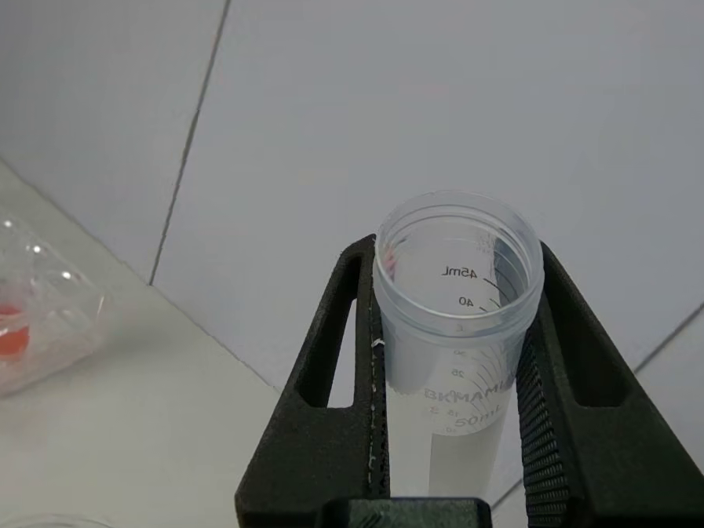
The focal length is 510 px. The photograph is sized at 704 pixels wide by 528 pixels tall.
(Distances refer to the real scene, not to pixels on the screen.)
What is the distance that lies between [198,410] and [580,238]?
348 mm

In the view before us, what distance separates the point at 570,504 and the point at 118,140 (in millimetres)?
508

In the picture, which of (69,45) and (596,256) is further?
(69,45)

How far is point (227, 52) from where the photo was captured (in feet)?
1.33

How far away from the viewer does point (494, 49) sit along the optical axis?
31.2 cm

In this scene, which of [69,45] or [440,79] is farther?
[69,45]

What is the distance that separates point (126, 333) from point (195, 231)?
0.380 ft

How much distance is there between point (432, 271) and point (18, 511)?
0.35 metres

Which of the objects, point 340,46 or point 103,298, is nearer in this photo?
point 340,46

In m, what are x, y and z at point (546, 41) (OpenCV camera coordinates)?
(0.116, -0.133, 0.296)

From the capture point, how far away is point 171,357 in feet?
1.62

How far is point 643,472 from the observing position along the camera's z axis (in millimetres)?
90

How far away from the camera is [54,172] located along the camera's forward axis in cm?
56.7

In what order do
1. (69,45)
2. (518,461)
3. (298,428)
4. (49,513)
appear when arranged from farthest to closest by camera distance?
(69,45), (518,461), (49,513), (298,428)

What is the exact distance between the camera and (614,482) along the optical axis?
89mm

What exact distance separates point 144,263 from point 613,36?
0.46m

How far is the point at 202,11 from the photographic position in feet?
1.33

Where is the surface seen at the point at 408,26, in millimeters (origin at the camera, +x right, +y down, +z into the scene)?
(37, -155, 333)

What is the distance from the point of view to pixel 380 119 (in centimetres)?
36.5

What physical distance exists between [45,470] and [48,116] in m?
0.34

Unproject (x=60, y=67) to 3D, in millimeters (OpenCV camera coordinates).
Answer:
(-270, -183, 506)

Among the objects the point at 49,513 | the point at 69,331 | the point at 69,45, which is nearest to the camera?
the point at 49,513

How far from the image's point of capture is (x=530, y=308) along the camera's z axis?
0.13m
